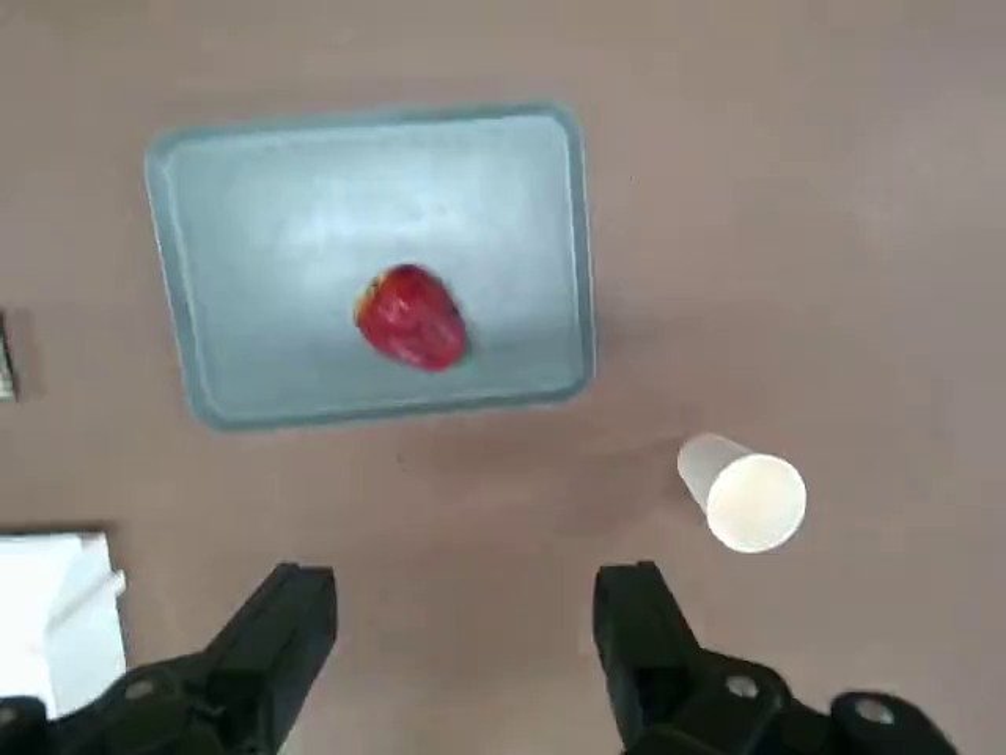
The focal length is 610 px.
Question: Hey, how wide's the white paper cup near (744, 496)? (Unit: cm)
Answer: 7.4 cm

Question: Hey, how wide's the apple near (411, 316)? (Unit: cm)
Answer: 9.1 cm

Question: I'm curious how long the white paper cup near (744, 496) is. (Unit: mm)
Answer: 105 mm

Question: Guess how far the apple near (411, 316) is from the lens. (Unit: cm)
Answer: 45.7 cm

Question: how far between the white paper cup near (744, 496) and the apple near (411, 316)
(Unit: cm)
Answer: 28.8 cm

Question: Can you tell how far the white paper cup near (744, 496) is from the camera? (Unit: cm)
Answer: 46.3 cm

